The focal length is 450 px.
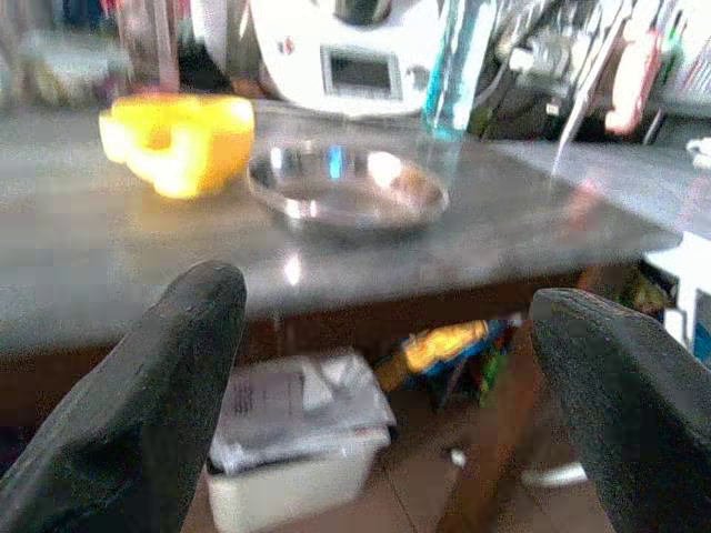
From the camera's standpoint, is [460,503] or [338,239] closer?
[338,239]

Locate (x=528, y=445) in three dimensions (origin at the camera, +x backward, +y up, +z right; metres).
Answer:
(-0.630, -0.257, 0.241)

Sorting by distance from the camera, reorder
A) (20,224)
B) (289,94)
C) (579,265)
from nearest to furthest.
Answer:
(20,224), (579,265), (289,94)

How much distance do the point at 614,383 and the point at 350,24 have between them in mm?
722

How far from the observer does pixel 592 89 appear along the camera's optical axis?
76.6 centimetres

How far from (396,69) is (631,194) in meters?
0.382

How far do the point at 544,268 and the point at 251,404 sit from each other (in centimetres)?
58.6

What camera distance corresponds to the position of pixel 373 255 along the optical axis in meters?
0.340

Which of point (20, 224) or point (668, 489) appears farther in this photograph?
point (20, 224)

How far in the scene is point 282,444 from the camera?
73.5 cm

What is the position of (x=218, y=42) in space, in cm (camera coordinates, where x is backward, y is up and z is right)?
(-76.3, 37.6, -23.6)

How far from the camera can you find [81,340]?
0.237 meters

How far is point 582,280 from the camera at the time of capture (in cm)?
43.6

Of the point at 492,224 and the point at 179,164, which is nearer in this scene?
the point at 179,164

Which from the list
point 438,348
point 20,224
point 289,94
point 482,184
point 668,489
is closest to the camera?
point 668,489

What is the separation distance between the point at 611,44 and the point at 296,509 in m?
1.013

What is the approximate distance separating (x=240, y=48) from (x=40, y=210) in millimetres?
574

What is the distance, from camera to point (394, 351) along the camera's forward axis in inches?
38.16

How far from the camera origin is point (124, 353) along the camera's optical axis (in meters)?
0.066

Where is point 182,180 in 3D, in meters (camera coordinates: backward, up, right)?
(-0.340, 0.063, -0.132)

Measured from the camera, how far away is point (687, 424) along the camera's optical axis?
0.058 m

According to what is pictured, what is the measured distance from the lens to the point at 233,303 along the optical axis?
0.095 meters

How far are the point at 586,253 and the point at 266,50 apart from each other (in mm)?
503
